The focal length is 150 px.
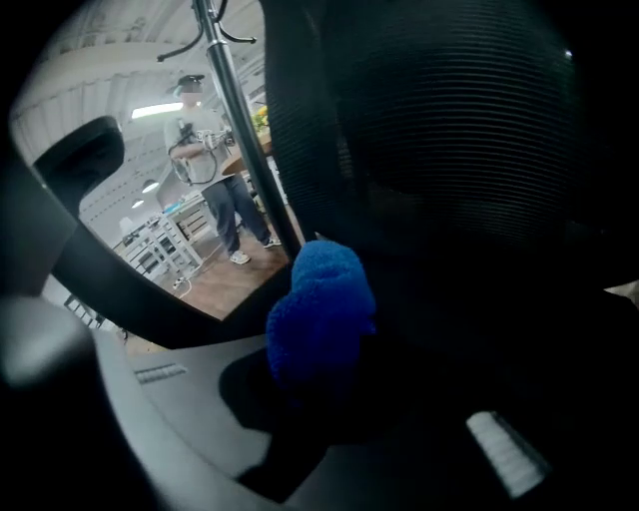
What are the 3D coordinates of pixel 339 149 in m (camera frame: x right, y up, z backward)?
(0.013, 0.071, -0.092)

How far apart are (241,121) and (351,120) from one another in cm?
29.5

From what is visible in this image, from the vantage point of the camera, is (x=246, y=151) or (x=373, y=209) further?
(x=246, y=151)

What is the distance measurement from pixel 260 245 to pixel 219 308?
0.798 m

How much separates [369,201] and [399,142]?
47 millimetres

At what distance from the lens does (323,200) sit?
0.445ft

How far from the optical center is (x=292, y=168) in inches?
5.03

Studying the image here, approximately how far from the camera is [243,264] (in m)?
1.337

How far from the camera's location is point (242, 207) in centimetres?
113.1

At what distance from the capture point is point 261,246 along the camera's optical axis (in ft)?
5.027

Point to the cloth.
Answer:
[319,314]

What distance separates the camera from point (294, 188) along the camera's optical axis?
0.146m

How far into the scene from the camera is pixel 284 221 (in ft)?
1.183

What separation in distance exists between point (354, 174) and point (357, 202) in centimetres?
2.3

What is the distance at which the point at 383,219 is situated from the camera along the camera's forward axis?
0.372 ft

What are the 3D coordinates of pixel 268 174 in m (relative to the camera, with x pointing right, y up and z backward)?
(-0.116, 0.171, -0.298)

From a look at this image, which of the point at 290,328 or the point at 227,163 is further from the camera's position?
the point at 227,163

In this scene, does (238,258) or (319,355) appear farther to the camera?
(238,258)
